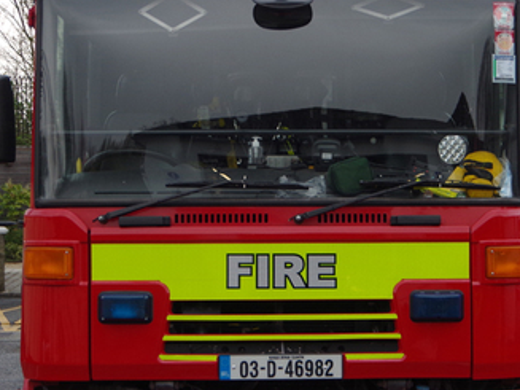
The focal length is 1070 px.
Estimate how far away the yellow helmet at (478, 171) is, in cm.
448.0
